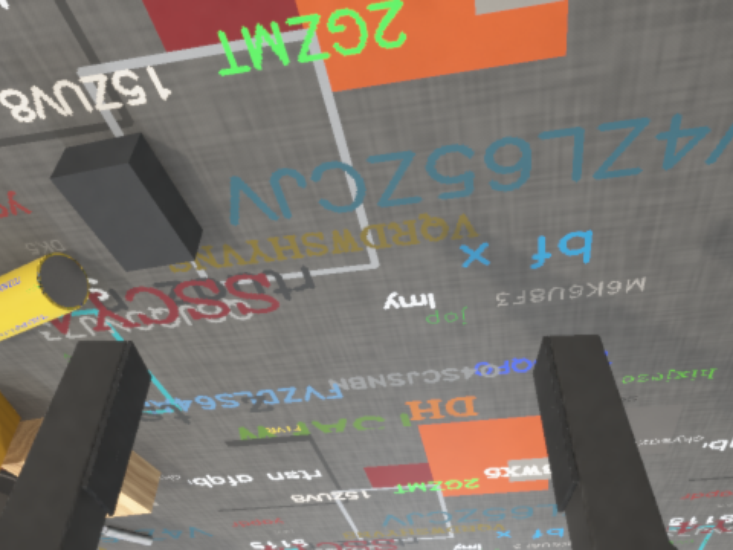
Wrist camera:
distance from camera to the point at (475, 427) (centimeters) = 31.9
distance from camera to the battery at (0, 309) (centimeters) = 22.0
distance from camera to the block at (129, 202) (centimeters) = 18.9
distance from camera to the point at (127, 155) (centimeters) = 18.0
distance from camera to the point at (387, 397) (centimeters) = 29.9
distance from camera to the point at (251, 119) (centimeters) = 18.3
